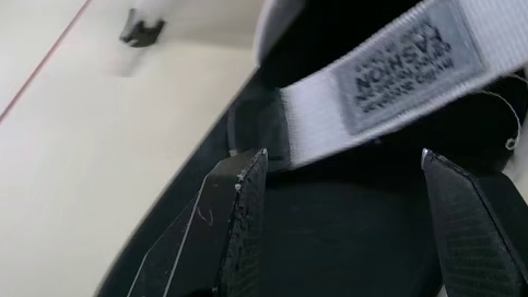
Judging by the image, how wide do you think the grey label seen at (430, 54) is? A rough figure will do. 0.02 metres
